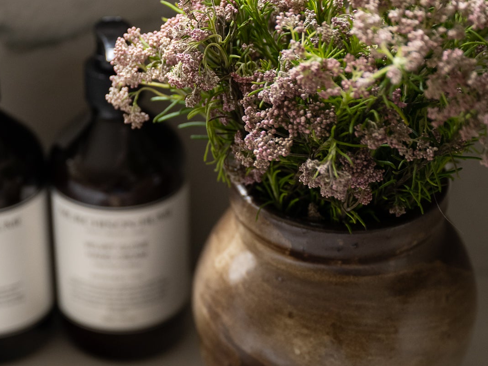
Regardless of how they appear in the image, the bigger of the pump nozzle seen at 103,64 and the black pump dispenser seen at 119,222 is the black pump dispenser.
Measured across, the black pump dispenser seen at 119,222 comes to 75 mm.
